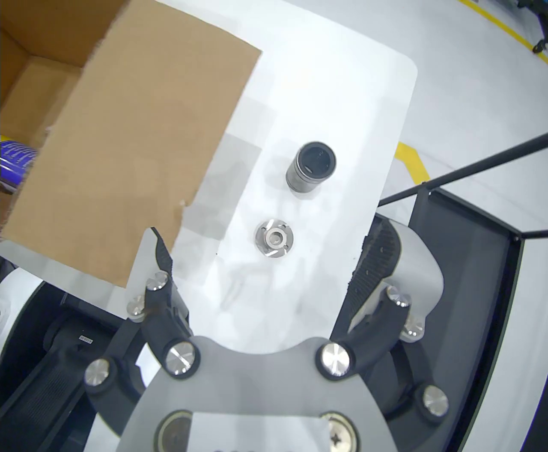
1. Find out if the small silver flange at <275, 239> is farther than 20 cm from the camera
yep
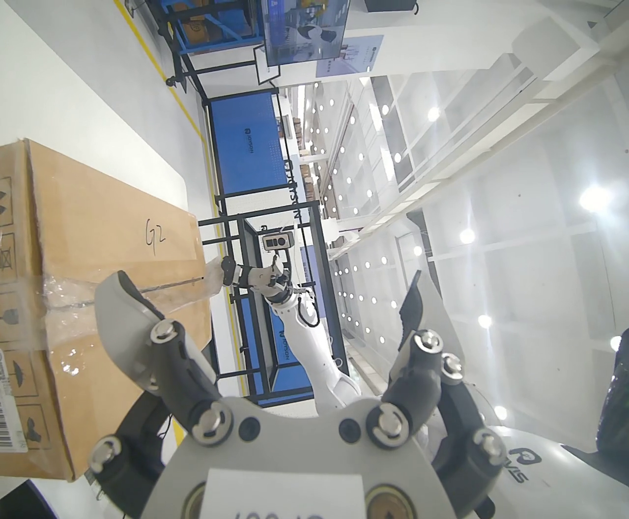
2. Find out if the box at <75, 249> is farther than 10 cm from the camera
yep
